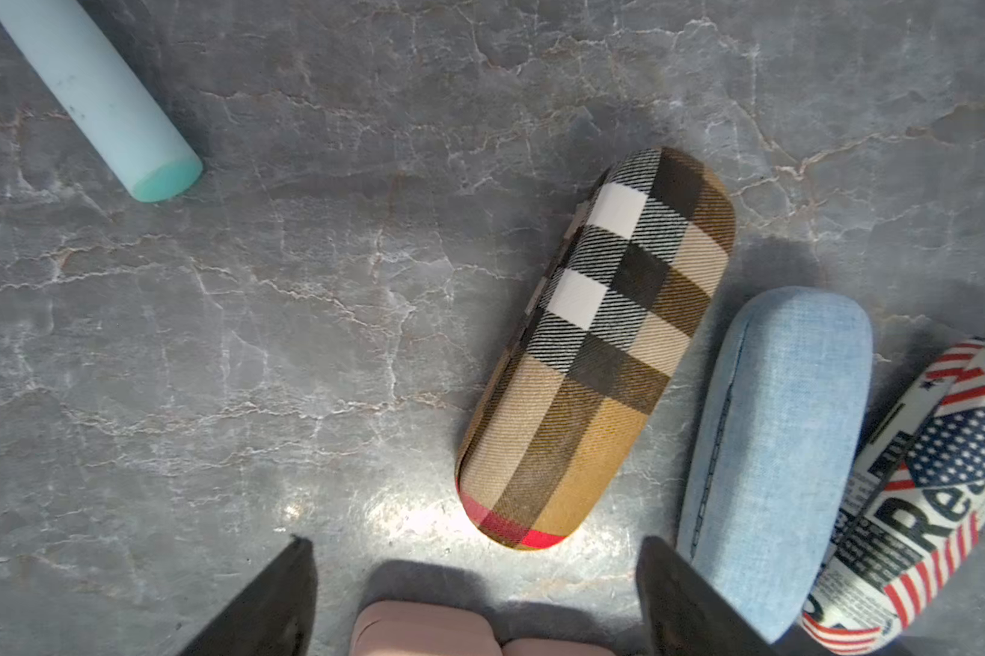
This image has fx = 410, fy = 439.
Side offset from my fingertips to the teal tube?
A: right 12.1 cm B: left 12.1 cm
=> B
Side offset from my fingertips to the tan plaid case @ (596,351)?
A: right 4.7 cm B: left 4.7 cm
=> A
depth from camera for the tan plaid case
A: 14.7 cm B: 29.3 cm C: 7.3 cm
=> A
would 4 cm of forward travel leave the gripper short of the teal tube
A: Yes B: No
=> A
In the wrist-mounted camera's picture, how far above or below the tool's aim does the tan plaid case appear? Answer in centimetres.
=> Up 1.6 cm.
